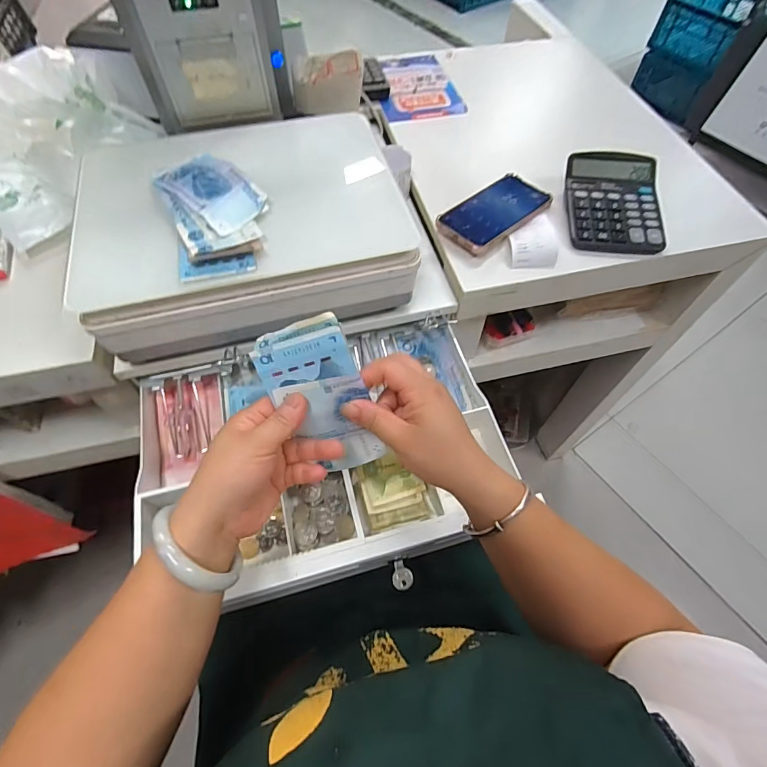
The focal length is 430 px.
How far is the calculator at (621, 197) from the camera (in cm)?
55.7
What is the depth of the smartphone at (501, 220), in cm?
56.3
